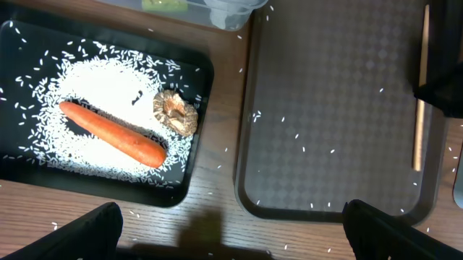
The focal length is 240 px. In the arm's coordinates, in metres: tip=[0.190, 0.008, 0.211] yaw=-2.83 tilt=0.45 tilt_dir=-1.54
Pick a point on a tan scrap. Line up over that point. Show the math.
Tan scrap: at (176, 113)
Where the gripper would land: (210, 150)
Gap right in the image ≈ -0.043 m
Gap up in the image ≈ 0.050 m
Image right, in the arm's axes = (cos(yaw), sin(yaw)) = (cos(-2.83), sin(-2.83)) = (-0.952, -0.307)
Image up, in the arm's axes = (-sin(yaw), cos(yaw)) = (0.307, -0.952)
Move = gap right × image right + gap up × image up = -0.043 × (-0.952, -0.307) + 0.050 × (0.307, -0.952) = (0.056, -0.034) m
New position = tip + move = (0.190, 0.008) + (0.056, -0.034) = (0.246, -0.026) m
Length of the move = √(0.056² + (-0.034)²) = 0.066 m
Lined up already (within 0.02 m)? 0.066 ≥ 0.02, so no
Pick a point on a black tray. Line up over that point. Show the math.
Black tray: at (21, 159)
Where the gripper would land: (210, 150)
Gap right in the image ≈ -0.232 m
Gap up in the image ≈ -0.008 m
Image right, in the arm's axes = (cos(yaw), sin(yaw)) = (cos(-2.83), sin(-2.83)) = (-0.952, -0.307)
Image up, in the arm's axes = (-sin(yaw), cos(yaw)) = (0.307, -0.952)
Move = gap right × image right + gap up × image up = -0.232 × (-0.952, -0.307) + (-0.008) × (0.307, -0.952) = (0.218, 0.079) m
New position = tip + move = (0.190, 0.008) + (0.218, 0.079) = (0.408, 0.087) m
Length of the move = √(0.218² + 0.079²) = 0.232 m
Lined up already (within 0.02 m)? 0.232 ≥ 0.02, so no
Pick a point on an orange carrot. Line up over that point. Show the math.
Orange carrot: at (112, 133)
Where the gripper would land: (210, 150)
Gap right in the image ≈ -0.116 m
Gap up in the image ≈ 0.024 m
Image right, in the arm's axes = (cos(yaw), sin(yaw)) = (cos(-2.83), sin(-2.83)) = (-0.952, -0.307)
Image up, in the arm's axes = (-sin(yaw), cos(yaw)) = (0.307, -0.952)
Move = gap right × image right + gap up × image up = -0.116 × (-0.952, -0.307) + 0.024 × (0.307, -0.952) = (0.118, 0.013) m
New position = tip + move = (0.190, 0.008) + (0.118, 0.013) = (0.308, 0.021) m
Length of the move = √(0.118² + 0.013²) = 0.119 m
Lined up already (within 0.02 m)? 0.119 ≥ 0.02, so no
